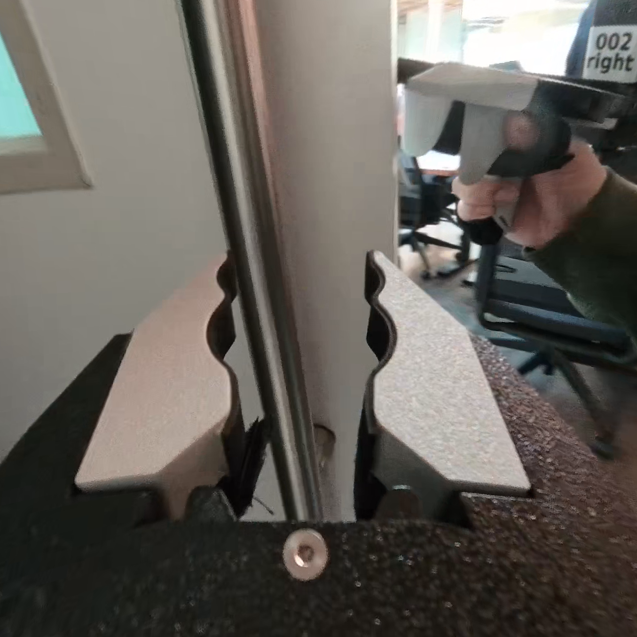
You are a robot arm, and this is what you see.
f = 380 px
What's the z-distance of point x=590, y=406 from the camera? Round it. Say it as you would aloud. one hundred forty-two centimetres
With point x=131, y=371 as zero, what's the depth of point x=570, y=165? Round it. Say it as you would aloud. sixteen centimetres
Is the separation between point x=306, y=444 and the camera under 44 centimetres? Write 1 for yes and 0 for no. 1
